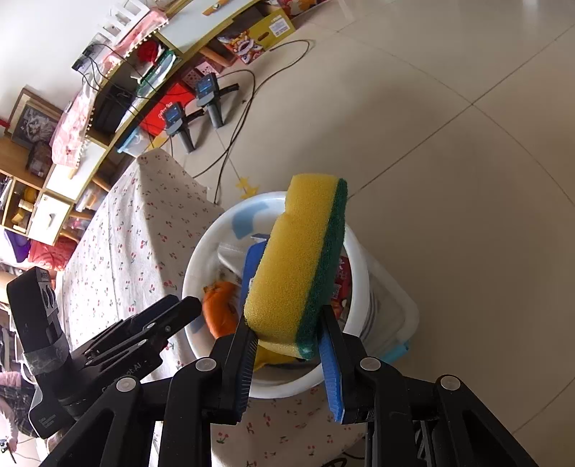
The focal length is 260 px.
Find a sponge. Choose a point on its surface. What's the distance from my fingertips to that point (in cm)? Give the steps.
Where the fingertips would meet: pixel (290, 311), depth ≈ 12.9 cm
Sponge: pixel (292, 282), depth ≈ 10.5 cm
Forward = object depth − fingertip depth = 10.5 − 12.9 = -2.4 cm
Right of the fingertips ≈ 0.1 cm
Down from the fingertips ≈ -1.9 cm
Total distance = √(forward² + right² + down²) = √((-2.4)² + 0.1² + (-1.9)²) = 3.1 cm
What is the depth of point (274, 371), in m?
0.212
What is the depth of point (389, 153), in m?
0.523
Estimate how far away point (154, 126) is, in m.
1.037
